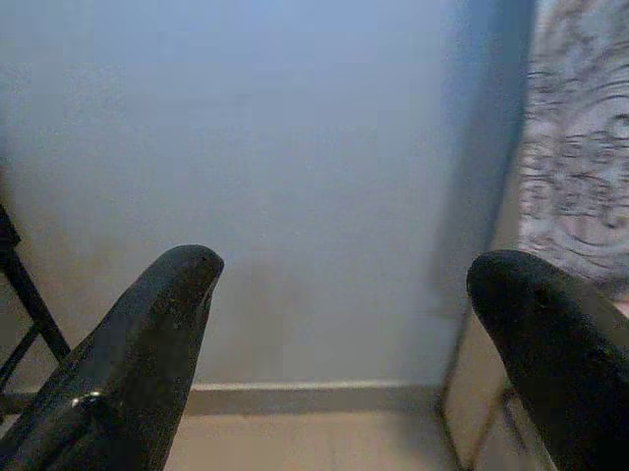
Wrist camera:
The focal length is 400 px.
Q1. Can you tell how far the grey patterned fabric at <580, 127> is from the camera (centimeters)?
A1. Looks like 34.6 cm.

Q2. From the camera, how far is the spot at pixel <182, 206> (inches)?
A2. Roughly 23.2 in.

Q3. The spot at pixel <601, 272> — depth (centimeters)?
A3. 36.3 cm, roughly.

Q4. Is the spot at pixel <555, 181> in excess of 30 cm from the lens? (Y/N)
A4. Y.

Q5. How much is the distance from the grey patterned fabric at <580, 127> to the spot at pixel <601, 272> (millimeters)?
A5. It comes to 133 mm.

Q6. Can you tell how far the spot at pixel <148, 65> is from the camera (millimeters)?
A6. Roughly 483 mm from the viewpoint.

